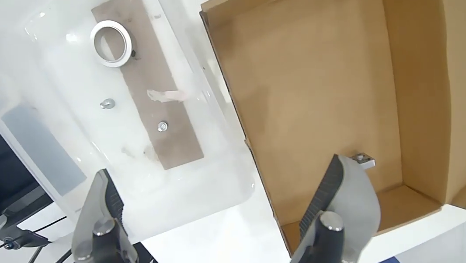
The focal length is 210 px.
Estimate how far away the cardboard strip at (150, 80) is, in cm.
26.6
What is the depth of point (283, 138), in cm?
28.5
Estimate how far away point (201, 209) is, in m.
0.218
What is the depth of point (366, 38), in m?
0.242
